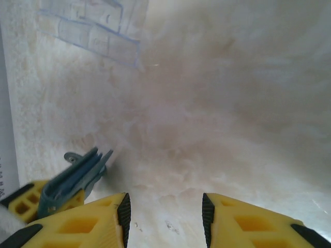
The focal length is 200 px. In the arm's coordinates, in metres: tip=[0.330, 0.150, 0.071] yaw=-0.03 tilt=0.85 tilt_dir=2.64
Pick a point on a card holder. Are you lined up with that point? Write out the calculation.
Card holder: at (78, 178)
Spot straight below the gripper: (230, 172)
Gap right in the image ≈ -0.119 m
Gap up in the image ≈ -0.021 m
Image right, in the arm's axes = (cos(yaw), sin(yaw)) = (cos(-0.03), sin(-0.03)) = (1.000, -0.030)
Image up, in the arm's axes = (-sin(yaw), cos(yaw)) = (0.030, 1.000)
Move = gap right × image right + gap up × image up = -0.119 × (1.000, -0.030) + (-0.021) × (0.030, 1.000) = (-0.120, -0.017) m
New position = tip + move = (0.330, 0.150) + (-0.120, -0.017) = (0.210, 0.133) m
Length of the move = √((-0.120)² + (-0.017)²) = 0.121 m
Lined up (within 0.02 m)? 0.121 ≥ 0.02, so no
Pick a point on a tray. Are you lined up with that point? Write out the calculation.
Tray: at (93, 26)
Spot straight below the gripper: (230, 172)
Gap right in the image ≈ -0.172 m
Gap up in the image ≈ 0.138 m
Image right, in the arm's axes = (cos(yaw), sin(yaw)) = (cos(-0.03), sin(-0.03)) = (1.000, -0.030)
Image up, in the arm's axes = (-sin(yaw), cos(yaw)) = (0.030, 1.000)
Move = gap right × image right + gap up × image up = -0.172 × (1.000, -0.030) + 0.138 × (0.030, 1.000) = (-0.168, 0.143) m
New position = tip + move = (0.330, 0.150) + (-0.168, 0.143) = (0.162, 0.293) m
Length of the move = √((-0.168)² + 0.143²) = 0.221 m
Lined up (within 0.02 m)? 0.221 ≥ 0.02, so no
